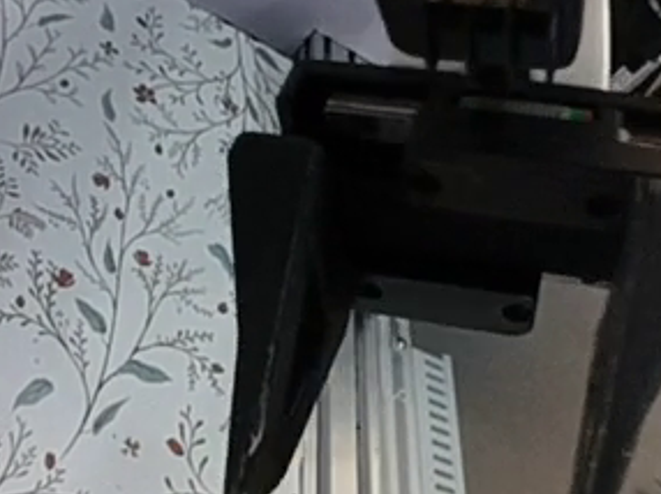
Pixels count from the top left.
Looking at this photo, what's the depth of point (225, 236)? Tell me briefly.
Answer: The camera sees point (225, 236) at a depth of 51.3 cm.
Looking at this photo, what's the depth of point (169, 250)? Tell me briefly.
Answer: The camera sees point (169, 250) at a depth of 47.2 cm.
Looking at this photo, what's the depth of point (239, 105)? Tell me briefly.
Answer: The camera sees point (239, 105) at a depth of 60.3 cm.
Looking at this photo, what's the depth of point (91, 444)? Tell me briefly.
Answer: The camera sees point (91, 444) at a depth of 36.7 cm.
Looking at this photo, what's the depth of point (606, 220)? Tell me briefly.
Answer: The camera sees point (606, 220) at a depth of 16.4 cm.
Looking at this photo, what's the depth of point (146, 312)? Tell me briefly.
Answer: The camera sees point (146, 312) at a depth of 43.6 cm.
